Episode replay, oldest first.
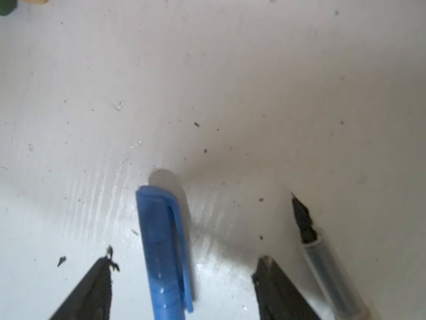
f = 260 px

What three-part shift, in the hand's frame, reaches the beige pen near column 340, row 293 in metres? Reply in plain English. The three-part move needed to put the fingertips on the beige pen near column 340, row 293 is 0.055 metres right, 0.002 metres down and 0.007 metres back.
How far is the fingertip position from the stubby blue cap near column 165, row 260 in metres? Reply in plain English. The straight-line distance between the gripper tips and the stubby blue cap near column 165, row 260 is 0.014 metres.
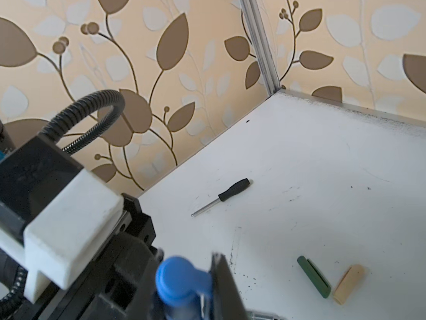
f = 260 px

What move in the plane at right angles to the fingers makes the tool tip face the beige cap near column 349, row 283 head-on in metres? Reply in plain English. The gripper is lined up with the beige cap near column 349, row 283 once it moves 0.224 metres right and 0.245 metres down.
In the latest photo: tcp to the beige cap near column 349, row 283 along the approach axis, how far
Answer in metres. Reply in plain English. Along where the gripper points, the separation between its tips and the beige cap near column 349, row 283 is 0.155 metres.
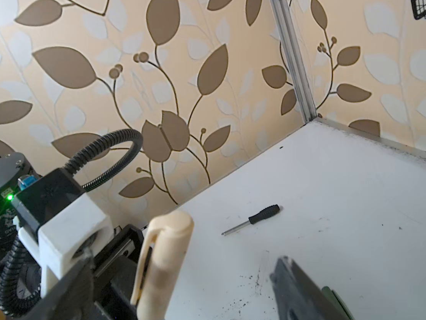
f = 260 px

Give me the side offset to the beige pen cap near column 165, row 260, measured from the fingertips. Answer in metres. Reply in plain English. The left-right offset of the beige pen cap near column 165, row 260 with respect to the end effector is 0.006 metres left.
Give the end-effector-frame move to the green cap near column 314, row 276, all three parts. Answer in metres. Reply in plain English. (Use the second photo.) Relative to the gripper's fingertips, the green cap near column 314, row 276 is positioned 0.189 metres right, 0.257 metres down and 0.173 metres forward.
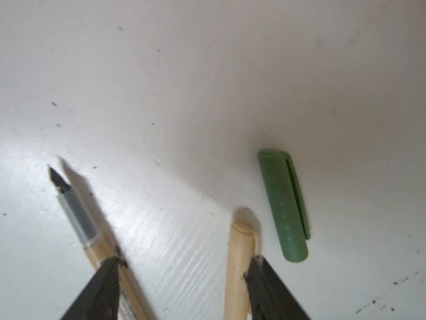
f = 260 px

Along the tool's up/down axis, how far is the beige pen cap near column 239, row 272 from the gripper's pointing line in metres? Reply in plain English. The TCP, moving up or down in the tool frame to center on the beige pen cap near column 239, row 272, needs to go 0.044 metres down.
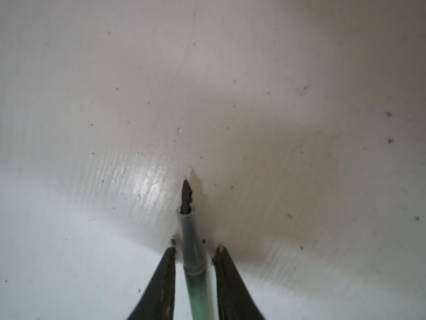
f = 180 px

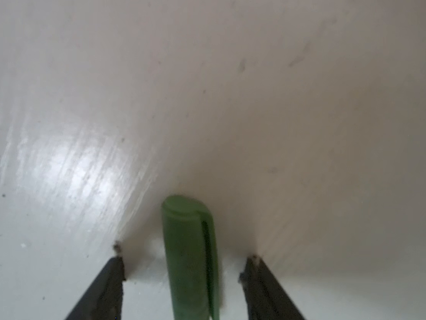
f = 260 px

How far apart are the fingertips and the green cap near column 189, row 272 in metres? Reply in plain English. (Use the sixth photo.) The straight-line distance between the gripper tips and the green cap near column 189, row 272 is 0.011 metres.
